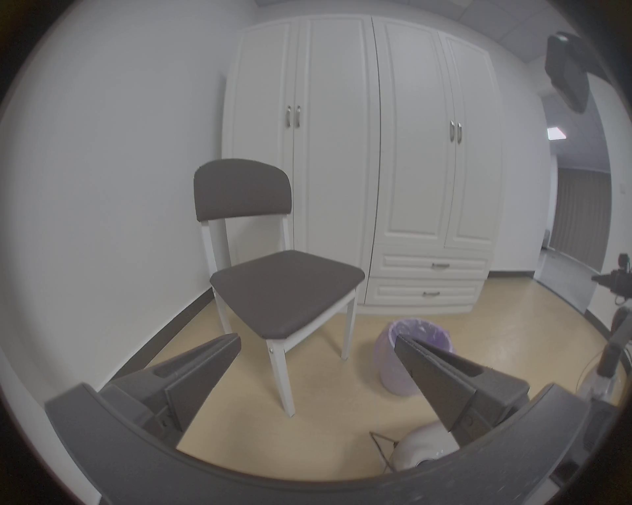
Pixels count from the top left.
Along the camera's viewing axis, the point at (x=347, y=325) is 0.613 m out.
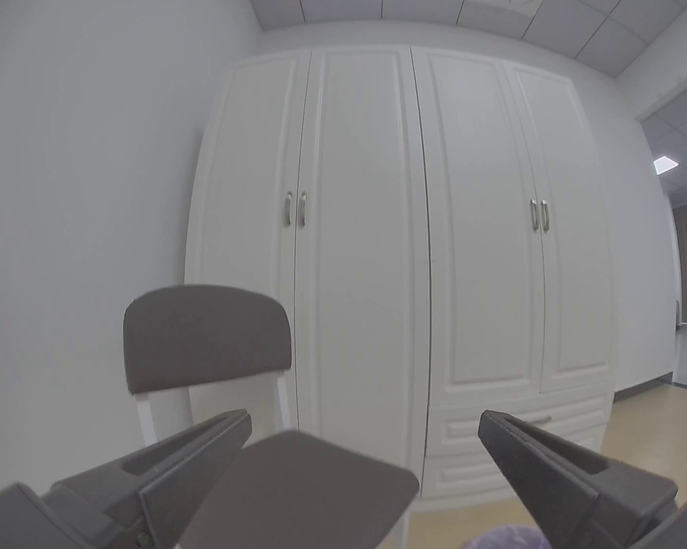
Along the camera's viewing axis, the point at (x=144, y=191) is 0.807 m out.
